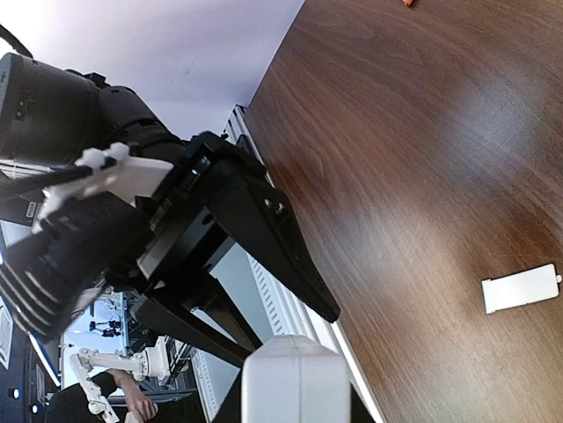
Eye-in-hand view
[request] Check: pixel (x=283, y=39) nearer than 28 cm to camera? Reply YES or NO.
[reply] NO.
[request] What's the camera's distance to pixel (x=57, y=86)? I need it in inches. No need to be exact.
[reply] 4 in.
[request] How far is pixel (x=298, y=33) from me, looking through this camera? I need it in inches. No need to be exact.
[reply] 19 in.
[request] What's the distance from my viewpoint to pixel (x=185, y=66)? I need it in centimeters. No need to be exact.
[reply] 55 cm.
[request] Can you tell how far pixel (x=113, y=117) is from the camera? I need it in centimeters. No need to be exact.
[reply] 16 cm.
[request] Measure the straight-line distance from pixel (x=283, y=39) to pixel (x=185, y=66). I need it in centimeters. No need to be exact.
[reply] 21 cm.
